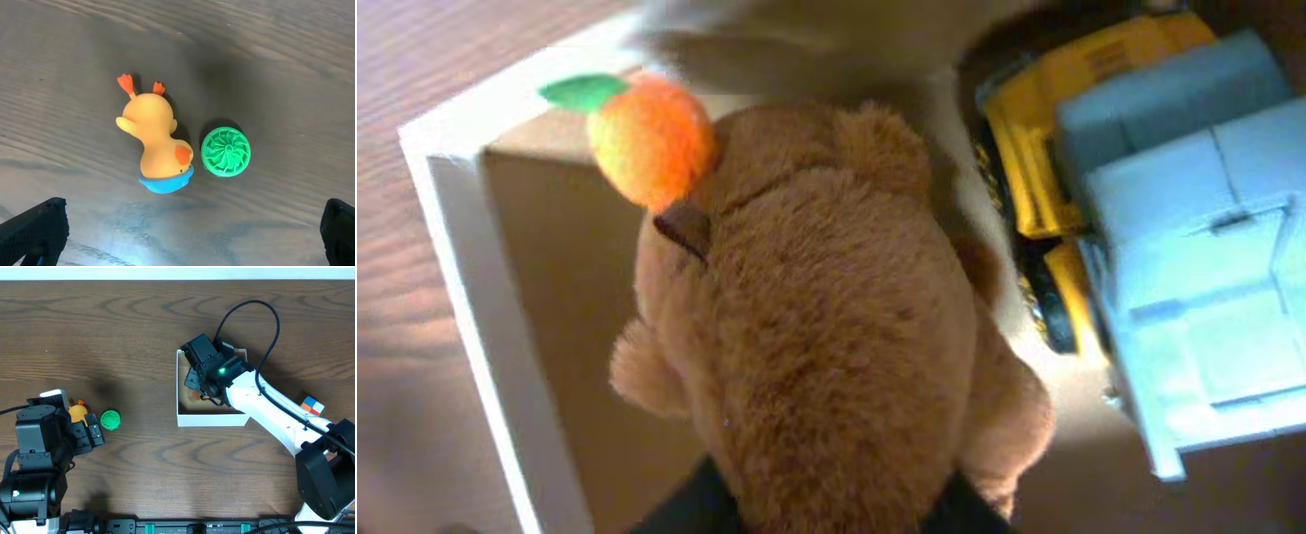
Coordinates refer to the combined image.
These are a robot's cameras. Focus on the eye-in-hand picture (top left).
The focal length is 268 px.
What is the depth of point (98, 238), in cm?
26.7
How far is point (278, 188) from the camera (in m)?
0.295
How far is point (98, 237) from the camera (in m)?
0.267
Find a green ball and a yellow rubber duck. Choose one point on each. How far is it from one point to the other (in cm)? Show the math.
Green ball: at (226, 151), depth ≈ 27.1 cm
Yellow rubber duck: at (157, 144), depth ≈ 25.1 cm
Difference across the image ≈ 6.8 cm
Depth difference = 27.1 − 25.1 = 2.0 cm
Total distance = √(difference across the image² + depth difference²) = √(6.8² + 2.0²) = 7.1 cm
